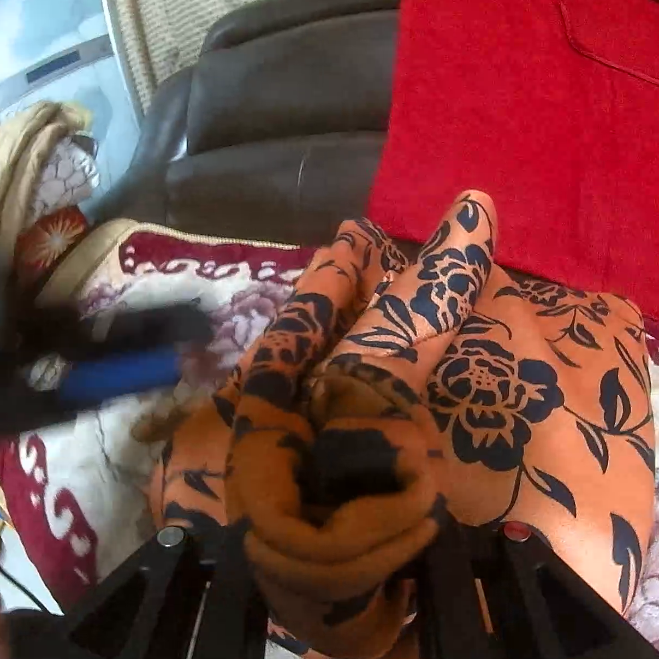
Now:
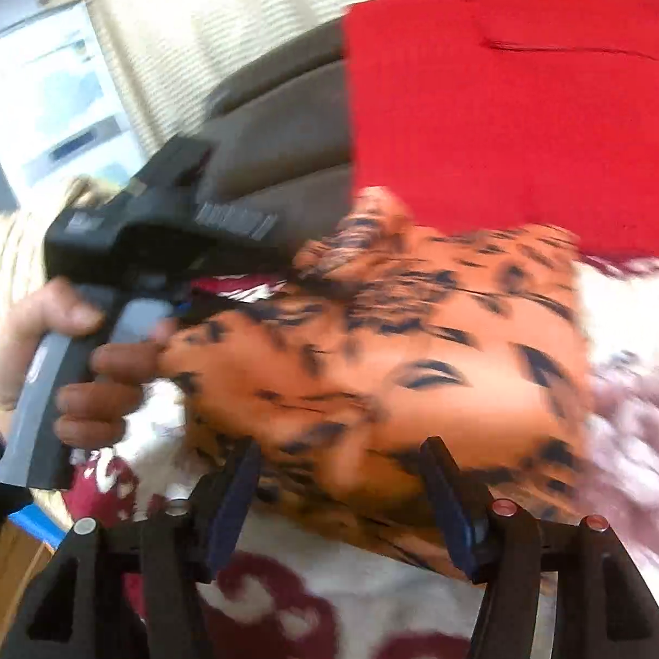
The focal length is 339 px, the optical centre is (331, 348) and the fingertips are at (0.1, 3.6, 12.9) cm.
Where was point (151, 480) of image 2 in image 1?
[112, 543]
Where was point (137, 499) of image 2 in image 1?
[98, 563]
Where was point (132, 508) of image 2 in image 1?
[93, 573]
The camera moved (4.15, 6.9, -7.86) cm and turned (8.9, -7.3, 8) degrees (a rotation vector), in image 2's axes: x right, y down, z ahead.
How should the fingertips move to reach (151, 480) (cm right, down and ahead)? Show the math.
Same point in image 1: (112, 543)
Lens distortion: too large to triangulate
Depth ≈ 26.7 cm
Right of the camera ≈ -16.9 cm
Down from the camera ≈ 12.4 cm
Offset = (right, down, depth) - fingertips = (-16.9, 12.4, 26.7) - (0.1, 3.6, 12.9) = (-17.0, 8.8, 13.8) cm
Would closing now pinch that exact spot? no
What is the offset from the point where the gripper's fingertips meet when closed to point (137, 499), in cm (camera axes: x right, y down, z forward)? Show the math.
Same point in image 1: (98, 563)
Lens distortion: too large to triangulate
Depth ≈ 25.5 cm
Right of the camera ≈ -18.2 cm
Down from the camera ≈ 14.1 cm
Offset = (right, down, depth) - fingertips = (-18.2, 14.1, 25.5) - (0.1, 3.6, 12.9) = (-18.3, 10.5, 12.6) cm
Would closing now pinch that exact spot? no
